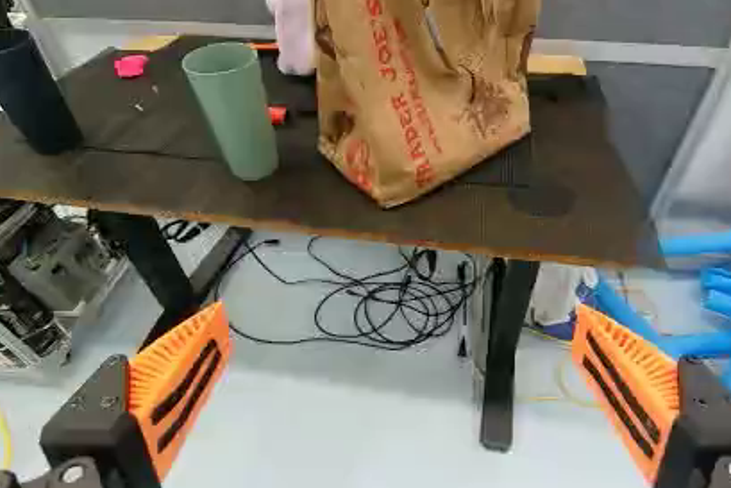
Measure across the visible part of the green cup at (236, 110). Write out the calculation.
Real span: about 7.5 cm
Edges: (209, 123), (264, 97)
Span in pixels = sqrt((264 - 209)^2 + (123 - 97)^2) = 61 px
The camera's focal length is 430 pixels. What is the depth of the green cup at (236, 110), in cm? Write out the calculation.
Distance = focal length * real span / span in pixels = 430 * 7.5 / 61 = 52.9 cm
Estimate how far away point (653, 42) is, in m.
0.941
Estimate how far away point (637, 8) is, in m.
0.902
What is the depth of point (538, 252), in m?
0.498
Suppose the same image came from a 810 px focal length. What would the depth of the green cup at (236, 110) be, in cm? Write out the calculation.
Distance = focal length * real span / span in pixels = 810 * 7.5 / 61 = 99.6 cm
